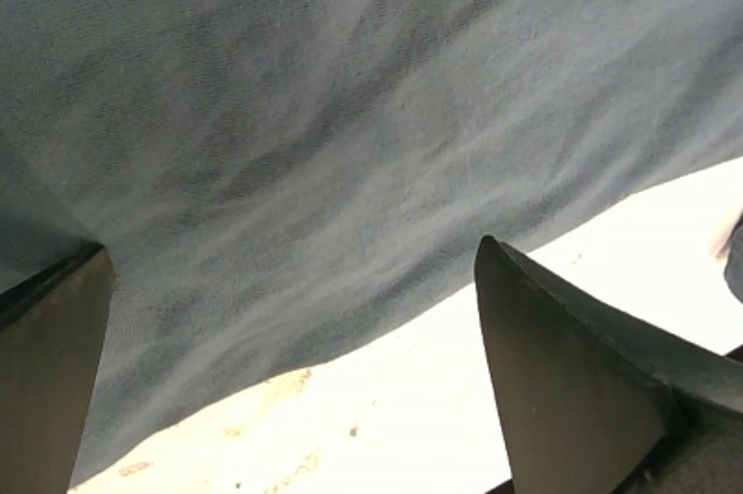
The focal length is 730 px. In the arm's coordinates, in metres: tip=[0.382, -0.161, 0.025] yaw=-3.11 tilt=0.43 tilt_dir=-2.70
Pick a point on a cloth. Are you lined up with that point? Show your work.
Cloth: pixel (277, 11)
Where the gripper would land: (261, 211)
Error right in the picture ≈ 0.006 m
Error up in the picture ≈ 0.048 m
Picture right, in the arm's axes = (cos(yaw), sin(yaw)) = (cos(-3.11), sin(-3.11)) = (-1.000, -0.032)
Picture up, in the arm's axes = (-sin(yaw), cos(yaw)) = (0.032, -1.000)
Move = error right · picture right + error up · picture up = 0.006 · (-1.000, -0.032) + 0.048 · (0.032, -1.000) = (-0.004, -0.048) m
New position = tip + move = (0.382, -0.161) + (-0.004, -0.048) = (0.378, -0.209) m
Distance to move = √((-0.004)² + (-0.048)²) = 0.048 m
Lined up (within 0.02 m)? 0.048 ≥ 0.02, so no
